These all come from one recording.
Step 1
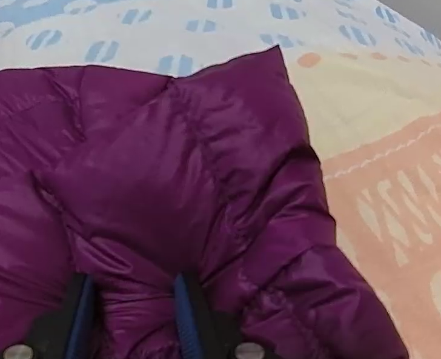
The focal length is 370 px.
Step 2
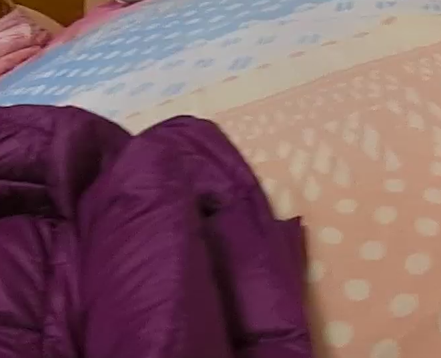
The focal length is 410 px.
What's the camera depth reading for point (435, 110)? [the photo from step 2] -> The depth is 20.8 centimeters.
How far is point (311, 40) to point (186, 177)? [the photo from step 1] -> About 17.3 centimeters, straight-line.
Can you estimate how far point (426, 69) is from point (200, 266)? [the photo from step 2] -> Around 23.0 centimeters.
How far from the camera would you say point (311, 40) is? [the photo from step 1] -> Somewhere near 24.4 centimeters.
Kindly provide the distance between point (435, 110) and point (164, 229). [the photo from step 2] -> Roughly 17.2 centimeters in a straight line.
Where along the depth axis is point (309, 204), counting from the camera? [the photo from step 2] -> Around 18.0 centimeters.
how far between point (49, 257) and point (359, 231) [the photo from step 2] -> Straight line: 11.7 centimeters.
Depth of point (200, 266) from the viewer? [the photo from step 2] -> 11.3 centimeters, roughly.
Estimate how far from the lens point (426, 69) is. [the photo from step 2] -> 25.5 centimeters, roughly.
